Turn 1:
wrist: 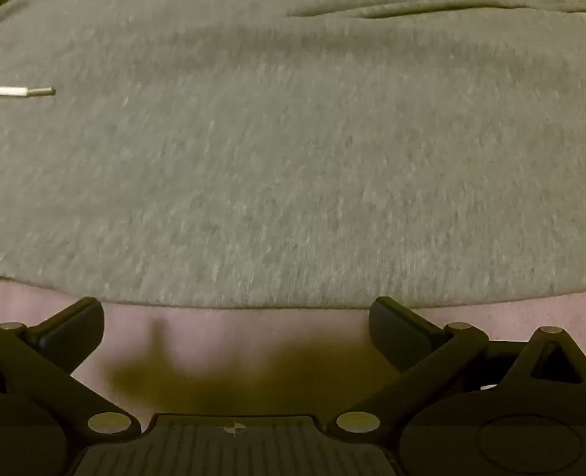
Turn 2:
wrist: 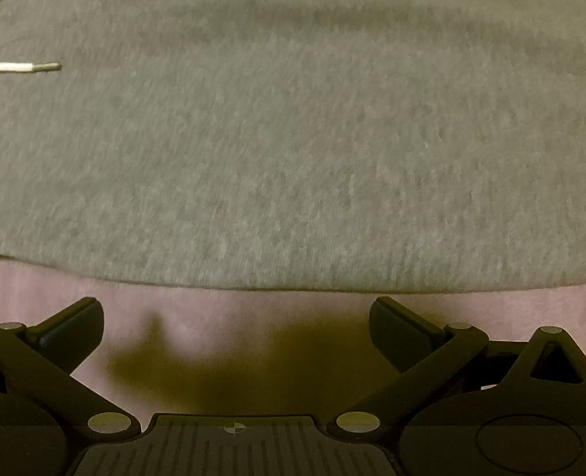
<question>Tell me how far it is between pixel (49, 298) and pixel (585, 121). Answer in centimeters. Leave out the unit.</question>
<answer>31</answer>
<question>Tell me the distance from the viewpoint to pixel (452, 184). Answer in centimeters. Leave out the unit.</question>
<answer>19</answer>
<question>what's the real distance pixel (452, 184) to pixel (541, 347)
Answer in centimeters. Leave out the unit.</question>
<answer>12</answer>
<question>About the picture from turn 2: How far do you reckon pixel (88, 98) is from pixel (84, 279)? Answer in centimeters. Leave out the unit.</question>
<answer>11</answer>
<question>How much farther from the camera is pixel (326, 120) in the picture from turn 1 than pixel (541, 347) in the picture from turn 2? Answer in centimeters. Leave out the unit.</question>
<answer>14</answer>
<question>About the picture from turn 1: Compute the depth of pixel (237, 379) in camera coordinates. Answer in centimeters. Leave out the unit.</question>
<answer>17</answer>
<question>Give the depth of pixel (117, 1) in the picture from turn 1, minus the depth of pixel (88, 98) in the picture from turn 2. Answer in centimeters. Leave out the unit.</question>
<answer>6</answer>
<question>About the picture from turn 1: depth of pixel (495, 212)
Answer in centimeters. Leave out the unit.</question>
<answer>19</answer>
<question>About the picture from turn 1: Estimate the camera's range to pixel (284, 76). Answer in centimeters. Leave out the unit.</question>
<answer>24</answer>
